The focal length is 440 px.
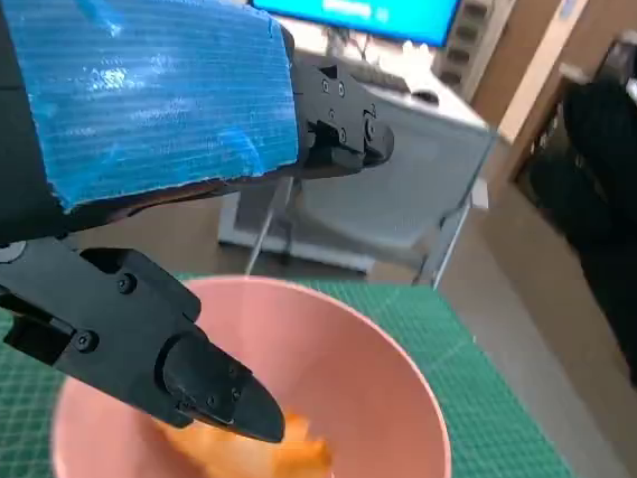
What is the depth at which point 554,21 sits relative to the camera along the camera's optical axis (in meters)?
3.529

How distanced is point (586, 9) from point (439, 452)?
12.981 feet

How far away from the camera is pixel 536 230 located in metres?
2.902

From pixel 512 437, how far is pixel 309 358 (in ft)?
0.663

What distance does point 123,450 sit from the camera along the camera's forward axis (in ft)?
0.708

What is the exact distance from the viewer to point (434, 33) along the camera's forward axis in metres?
1.257

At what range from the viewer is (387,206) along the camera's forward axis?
1070 mm

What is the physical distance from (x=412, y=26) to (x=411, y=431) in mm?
1212

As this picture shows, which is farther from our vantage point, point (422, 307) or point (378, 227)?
point (378, 227)

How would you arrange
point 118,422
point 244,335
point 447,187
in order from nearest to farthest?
point 118,422, point 244,335, point 447,187

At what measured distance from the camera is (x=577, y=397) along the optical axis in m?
1.614

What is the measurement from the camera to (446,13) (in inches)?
48.66

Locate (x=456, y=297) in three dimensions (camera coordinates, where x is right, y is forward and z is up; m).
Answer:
(0.617, 1.989, -0.262)

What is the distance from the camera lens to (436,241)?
3.677ft

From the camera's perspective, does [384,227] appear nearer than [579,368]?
Yes

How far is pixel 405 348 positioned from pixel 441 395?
5.9 cm

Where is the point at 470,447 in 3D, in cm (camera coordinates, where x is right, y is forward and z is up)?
(12.4, 35.7, -17.0)

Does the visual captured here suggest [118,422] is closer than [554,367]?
Yes

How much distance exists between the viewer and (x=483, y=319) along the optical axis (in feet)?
6.194

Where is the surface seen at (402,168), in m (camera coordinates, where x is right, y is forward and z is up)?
(0.193, 1.023, 0.162)

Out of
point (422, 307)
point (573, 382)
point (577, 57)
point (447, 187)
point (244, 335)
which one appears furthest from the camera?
point (577, 57)

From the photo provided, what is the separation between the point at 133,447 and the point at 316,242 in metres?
1.520

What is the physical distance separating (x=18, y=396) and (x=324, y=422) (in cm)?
21.1
